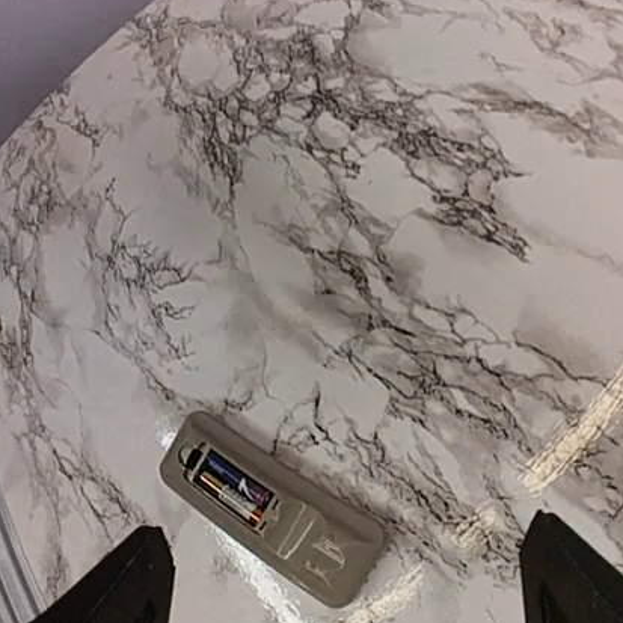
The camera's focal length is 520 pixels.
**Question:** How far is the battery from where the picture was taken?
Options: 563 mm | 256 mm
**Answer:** 256 mm

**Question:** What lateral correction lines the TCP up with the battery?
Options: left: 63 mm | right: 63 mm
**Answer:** left: 63 mm

